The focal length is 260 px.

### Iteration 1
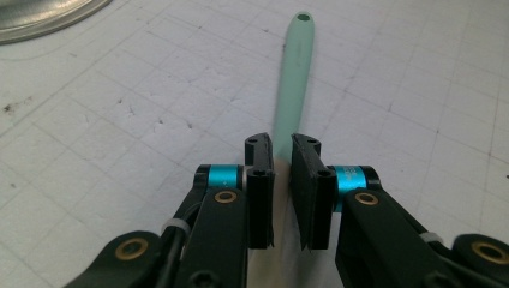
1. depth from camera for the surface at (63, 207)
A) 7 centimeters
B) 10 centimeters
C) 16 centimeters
B
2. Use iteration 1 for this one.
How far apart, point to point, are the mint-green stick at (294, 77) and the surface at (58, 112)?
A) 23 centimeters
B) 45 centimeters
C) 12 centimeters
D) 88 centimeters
C
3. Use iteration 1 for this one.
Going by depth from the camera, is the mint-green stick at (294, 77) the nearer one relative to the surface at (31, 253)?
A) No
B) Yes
A

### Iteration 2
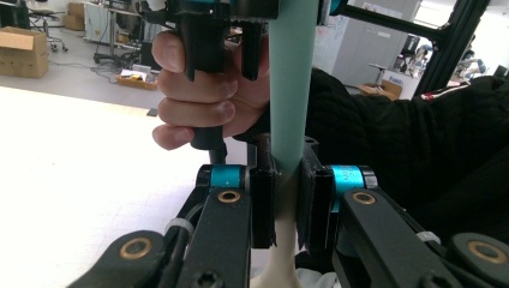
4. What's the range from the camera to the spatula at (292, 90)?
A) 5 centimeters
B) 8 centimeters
B
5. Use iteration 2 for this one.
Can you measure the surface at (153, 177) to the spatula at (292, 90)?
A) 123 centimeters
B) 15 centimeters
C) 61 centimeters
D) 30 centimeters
D

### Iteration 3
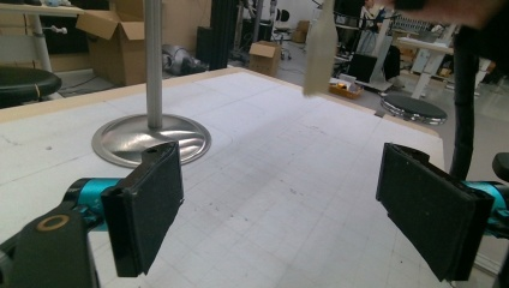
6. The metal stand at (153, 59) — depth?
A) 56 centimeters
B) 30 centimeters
B
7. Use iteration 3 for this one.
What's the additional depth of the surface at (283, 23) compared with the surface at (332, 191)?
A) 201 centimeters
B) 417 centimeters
B
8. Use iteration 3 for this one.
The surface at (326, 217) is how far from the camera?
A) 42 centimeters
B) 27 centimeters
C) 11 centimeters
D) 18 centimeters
B
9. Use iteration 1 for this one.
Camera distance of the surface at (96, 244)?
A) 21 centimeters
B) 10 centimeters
B
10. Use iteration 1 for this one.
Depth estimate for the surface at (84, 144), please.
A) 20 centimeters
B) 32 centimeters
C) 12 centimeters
C
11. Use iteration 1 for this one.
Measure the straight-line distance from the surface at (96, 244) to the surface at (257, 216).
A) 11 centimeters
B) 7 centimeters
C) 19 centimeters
B
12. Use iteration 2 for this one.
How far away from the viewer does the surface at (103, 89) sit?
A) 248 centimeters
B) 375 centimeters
A
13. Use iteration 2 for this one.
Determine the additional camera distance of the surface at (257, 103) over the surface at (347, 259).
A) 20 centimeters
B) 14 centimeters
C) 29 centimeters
B
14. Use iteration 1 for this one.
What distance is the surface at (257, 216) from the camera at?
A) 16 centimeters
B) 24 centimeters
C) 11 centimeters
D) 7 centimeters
D
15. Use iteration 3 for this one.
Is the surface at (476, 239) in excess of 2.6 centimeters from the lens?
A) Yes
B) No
A
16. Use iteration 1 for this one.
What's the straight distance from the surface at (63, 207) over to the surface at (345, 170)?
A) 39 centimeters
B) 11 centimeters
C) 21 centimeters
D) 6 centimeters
B
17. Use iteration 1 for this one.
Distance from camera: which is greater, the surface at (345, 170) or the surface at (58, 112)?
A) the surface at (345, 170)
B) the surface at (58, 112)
B
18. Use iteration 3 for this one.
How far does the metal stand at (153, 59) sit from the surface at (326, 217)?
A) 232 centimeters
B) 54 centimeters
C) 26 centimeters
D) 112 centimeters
C
